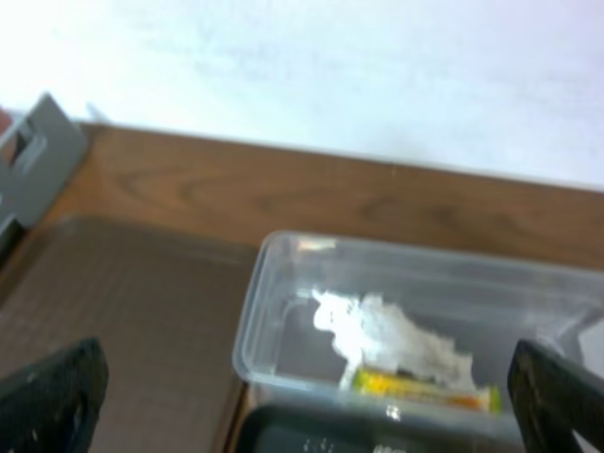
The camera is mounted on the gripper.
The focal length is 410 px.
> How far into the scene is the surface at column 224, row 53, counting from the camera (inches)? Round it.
19 inches
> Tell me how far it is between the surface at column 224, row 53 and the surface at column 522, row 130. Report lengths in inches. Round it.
14 inches
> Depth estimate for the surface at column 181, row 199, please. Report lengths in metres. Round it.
0.53 metres
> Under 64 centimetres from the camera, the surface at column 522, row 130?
yes
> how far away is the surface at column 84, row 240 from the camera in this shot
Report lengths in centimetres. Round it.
49 centimetres
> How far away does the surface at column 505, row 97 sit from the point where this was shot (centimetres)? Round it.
45 centimetres
